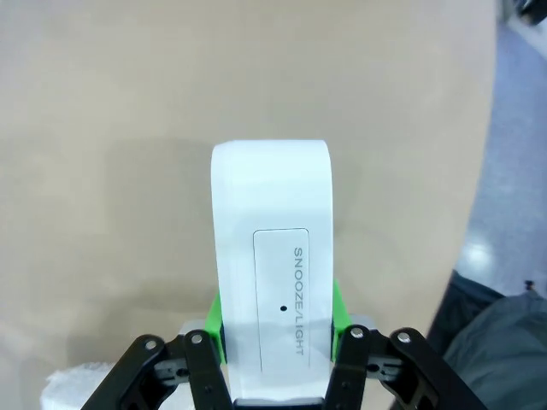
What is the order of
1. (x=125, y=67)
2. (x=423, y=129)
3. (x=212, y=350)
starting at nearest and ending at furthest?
1. (x=212, y=350)
2. (x=125, y=67)
3. (x=423, y=129)

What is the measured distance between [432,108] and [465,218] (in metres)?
0.110

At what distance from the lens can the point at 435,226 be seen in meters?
0.262

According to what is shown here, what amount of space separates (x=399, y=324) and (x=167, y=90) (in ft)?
0.970

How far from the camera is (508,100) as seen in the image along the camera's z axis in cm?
124.0

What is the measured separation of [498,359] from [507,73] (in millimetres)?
1660

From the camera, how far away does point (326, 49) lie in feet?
0.801

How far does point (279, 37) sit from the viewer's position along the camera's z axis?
241 millimetres

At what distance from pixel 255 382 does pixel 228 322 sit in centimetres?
3.1

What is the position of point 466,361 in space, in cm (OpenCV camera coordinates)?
(26.2, 20.4, 33.2)

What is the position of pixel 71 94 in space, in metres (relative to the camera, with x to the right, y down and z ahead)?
(-0.187, -0.109, 0.231)

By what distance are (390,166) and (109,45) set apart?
277mm

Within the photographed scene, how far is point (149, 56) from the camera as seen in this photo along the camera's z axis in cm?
23.4

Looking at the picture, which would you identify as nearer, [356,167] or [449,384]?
[449,384]

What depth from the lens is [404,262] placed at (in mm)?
262

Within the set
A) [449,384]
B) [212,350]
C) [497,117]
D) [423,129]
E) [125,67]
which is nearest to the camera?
[449,384]

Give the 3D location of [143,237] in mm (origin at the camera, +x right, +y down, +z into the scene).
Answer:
(-109, 22, 245)

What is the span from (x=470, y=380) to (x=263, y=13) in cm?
47.8

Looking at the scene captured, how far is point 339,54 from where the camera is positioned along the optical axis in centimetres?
24.5

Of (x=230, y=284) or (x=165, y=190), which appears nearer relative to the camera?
(x=230, y=284)

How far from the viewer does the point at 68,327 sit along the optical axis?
0.244 m

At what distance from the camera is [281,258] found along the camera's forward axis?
0.360 feet

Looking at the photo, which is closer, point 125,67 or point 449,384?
point 449,384
